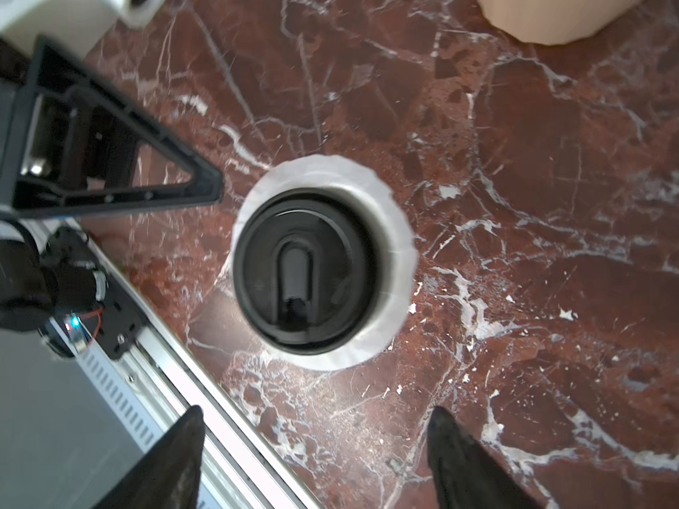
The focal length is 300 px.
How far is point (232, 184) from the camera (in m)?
0.386
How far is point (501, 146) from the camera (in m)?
0.316
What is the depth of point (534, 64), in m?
0.314
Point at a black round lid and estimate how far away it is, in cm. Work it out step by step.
Pixel: (303, 270)
Endpoints: (265, 337), (345, 206)
Span in the image = sqrt((345 - 265)^2 + (337 - 206)^2) = 153 px
Actual span: about 7.9 cm
Distance = focal length * actual span / span in the image = 300 * 7.9 / 153 = 15.5 cm
